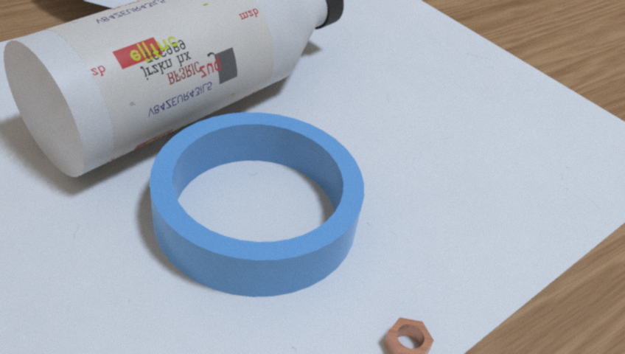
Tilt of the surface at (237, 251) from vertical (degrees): 90°
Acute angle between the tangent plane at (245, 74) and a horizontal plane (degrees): 89°
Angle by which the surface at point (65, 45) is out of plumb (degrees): 80°
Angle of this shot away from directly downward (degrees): 48°
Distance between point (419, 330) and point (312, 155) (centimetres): 10.2 cm
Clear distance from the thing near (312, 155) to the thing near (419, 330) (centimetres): 3.7 cm
